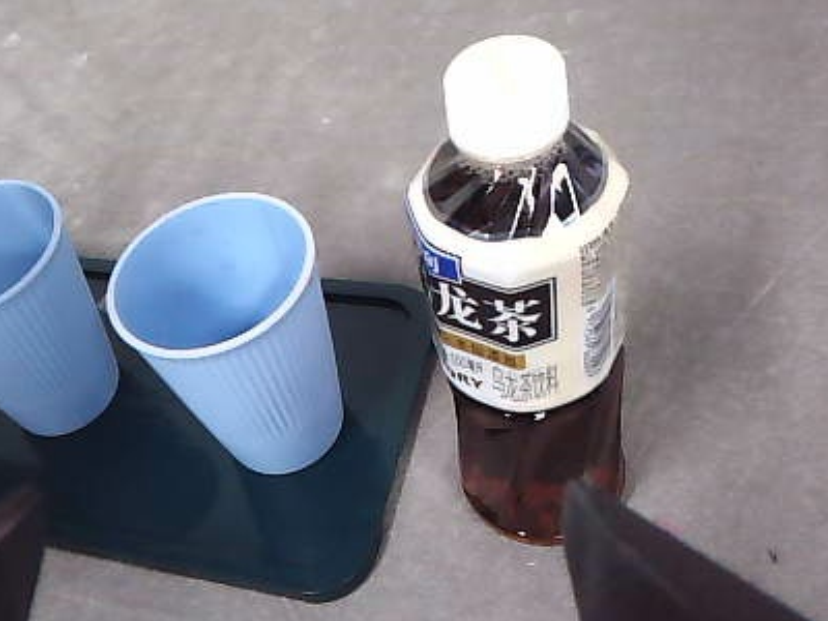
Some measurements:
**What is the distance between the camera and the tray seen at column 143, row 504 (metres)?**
around 0.41 metres

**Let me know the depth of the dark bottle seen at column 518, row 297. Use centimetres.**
around 25 centimetres

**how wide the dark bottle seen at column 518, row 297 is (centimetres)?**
around 5 centimetres

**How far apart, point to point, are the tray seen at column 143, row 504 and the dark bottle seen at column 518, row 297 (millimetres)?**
around 226 millimetres

